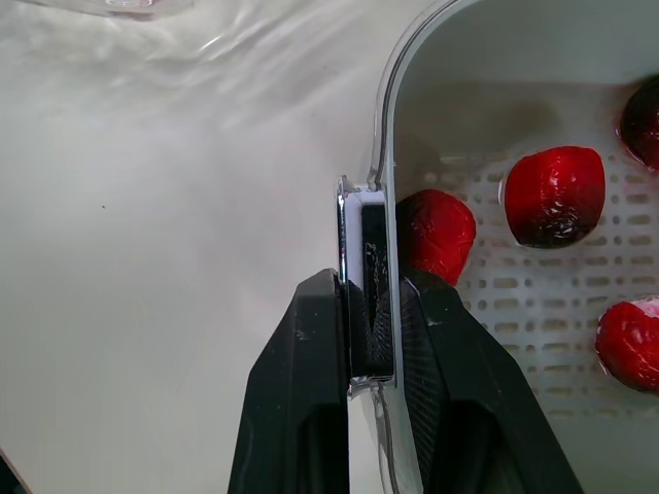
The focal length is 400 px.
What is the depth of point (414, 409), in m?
0.071
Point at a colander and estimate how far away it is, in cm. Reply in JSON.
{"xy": [514, 292], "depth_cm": 14.3}
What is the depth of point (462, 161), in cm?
14.2
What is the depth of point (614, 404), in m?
0.140
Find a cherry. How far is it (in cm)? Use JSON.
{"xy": [630, 341], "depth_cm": 13.0}
